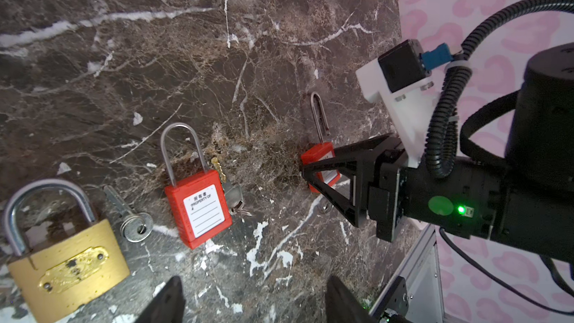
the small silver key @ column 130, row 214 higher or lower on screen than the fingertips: higher
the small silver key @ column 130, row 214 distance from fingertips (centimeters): 11.0
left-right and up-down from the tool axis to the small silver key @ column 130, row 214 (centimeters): left 8.4 and down 2.0
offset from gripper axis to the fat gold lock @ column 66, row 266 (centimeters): left 10.2 and down 2.2
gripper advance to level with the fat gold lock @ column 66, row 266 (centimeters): 3.1
